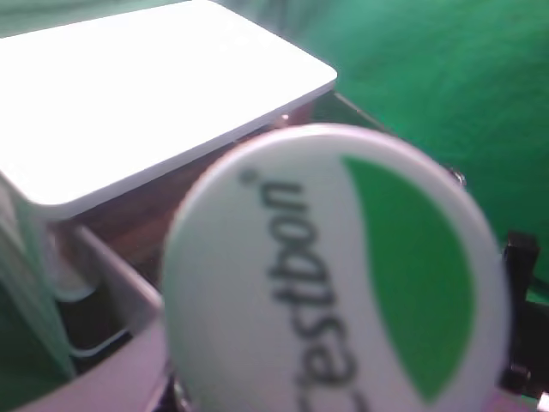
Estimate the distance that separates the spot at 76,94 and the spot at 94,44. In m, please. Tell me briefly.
Measured in 3D, the distance from the spot at 76,94 to the spot at 94,44 is 0.111 meters.
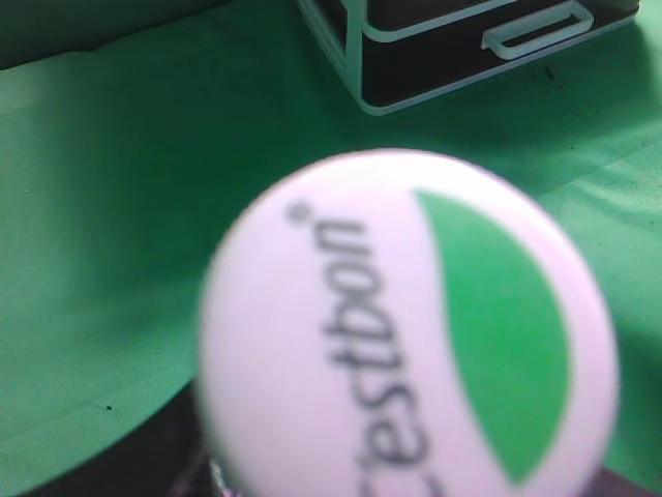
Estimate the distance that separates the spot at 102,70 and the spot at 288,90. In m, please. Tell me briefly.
Measured in 3D, the distance from the spot at 102,70 to the spot at 288,90 is 0.205 meters.
